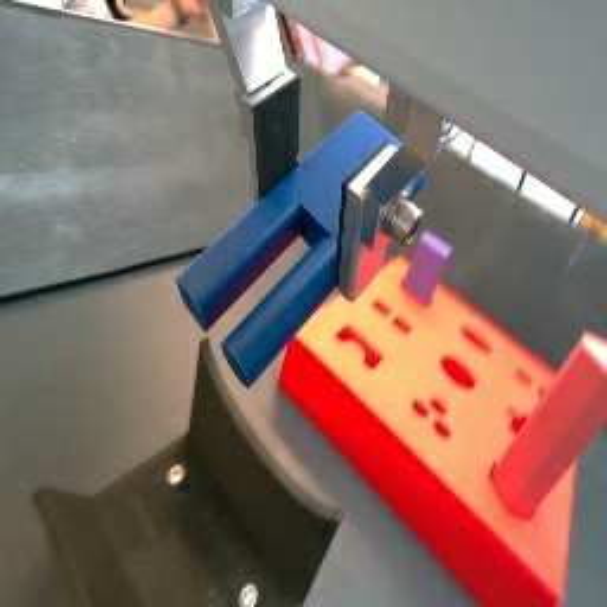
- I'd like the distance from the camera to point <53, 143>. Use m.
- That's 0.347 m.
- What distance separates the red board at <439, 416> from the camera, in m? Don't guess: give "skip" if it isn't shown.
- Somewhere near 0.303 m.
